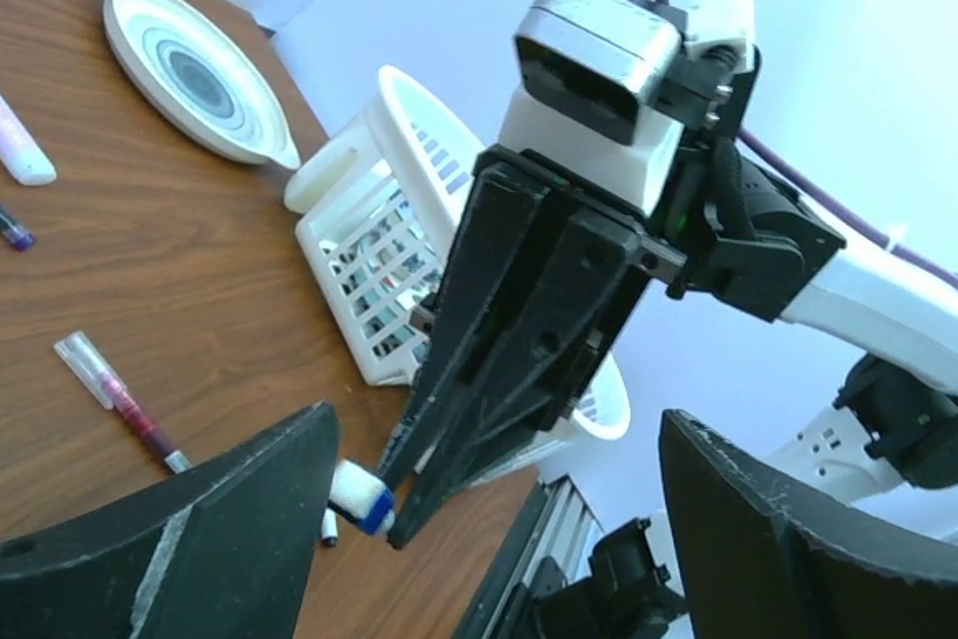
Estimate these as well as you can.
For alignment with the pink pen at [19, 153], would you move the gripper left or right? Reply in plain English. Horizontally, the pink pen at [19, 153] is offset from the gripper to the left.
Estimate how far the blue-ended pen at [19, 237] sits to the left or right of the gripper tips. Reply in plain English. Measured sideways from the fingers, the position of the blue-ended pen at [19, 237] is 27.1 centimetres left.
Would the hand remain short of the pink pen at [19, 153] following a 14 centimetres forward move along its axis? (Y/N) Y
